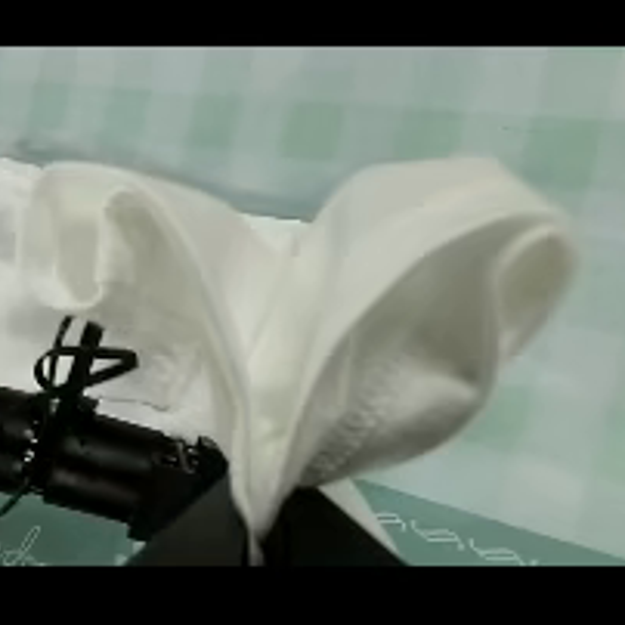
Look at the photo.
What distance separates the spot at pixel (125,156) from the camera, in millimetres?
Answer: 533
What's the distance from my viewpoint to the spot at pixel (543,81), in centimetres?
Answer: 43.6
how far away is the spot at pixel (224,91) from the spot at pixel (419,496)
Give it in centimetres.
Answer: 30.8
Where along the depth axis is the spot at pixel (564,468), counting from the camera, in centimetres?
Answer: 40.5
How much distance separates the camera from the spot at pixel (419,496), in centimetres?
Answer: 42.9
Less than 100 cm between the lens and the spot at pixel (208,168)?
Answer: Yes
